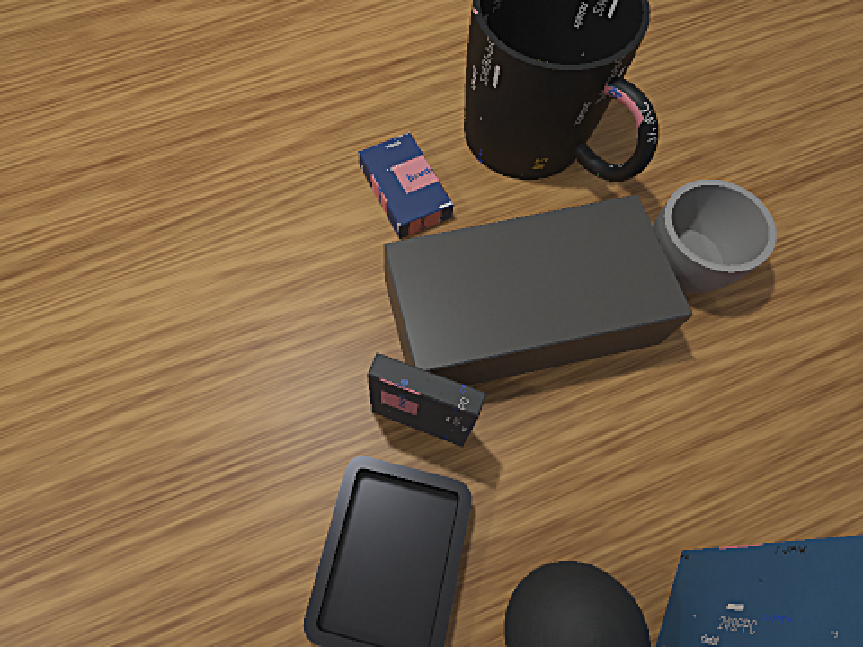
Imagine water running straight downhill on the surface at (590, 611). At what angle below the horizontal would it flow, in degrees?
21
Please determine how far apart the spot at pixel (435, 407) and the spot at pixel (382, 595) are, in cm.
10
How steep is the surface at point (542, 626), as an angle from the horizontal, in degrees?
41
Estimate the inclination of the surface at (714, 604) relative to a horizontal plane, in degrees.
90
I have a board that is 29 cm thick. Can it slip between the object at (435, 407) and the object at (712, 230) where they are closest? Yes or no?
no
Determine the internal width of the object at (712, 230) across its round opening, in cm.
5
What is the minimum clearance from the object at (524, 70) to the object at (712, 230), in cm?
2
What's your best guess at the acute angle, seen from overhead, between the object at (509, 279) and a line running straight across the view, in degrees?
14
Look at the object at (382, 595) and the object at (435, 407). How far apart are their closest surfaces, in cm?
2
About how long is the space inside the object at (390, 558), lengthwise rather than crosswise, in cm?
7
